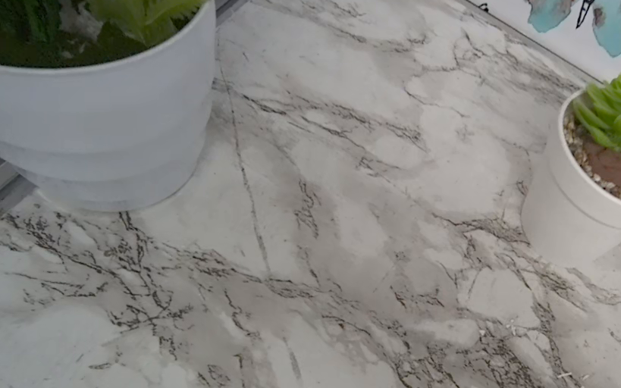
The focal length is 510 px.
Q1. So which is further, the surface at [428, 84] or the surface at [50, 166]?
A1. surface at [428, 84]

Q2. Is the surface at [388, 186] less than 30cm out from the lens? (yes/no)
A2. No

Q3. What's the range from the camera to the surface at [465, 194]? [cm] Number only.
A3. 36.3

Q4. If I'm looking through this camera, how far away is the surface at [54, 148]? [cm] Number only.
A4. 27.2

